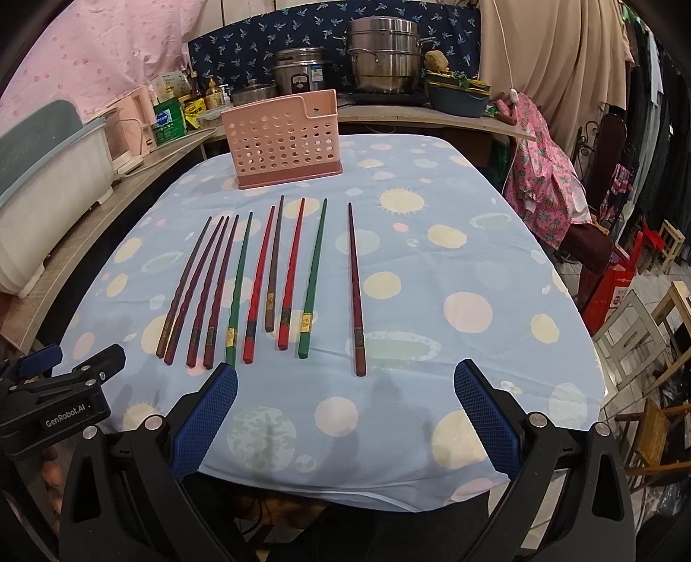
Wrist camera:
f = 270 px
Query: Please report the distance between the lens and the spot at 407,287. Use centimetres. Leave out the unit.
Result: 24.6
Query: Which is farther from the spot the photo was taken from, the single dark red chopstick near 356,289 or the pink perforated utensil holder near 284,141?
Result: pink perforated utensil holder
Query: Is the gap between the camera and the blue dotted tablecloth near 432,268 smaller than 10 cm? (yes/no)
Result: No
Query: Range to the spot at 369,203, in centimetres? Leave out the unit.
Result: 34.9
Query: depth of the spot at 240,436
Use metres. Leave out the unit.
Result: 0.162
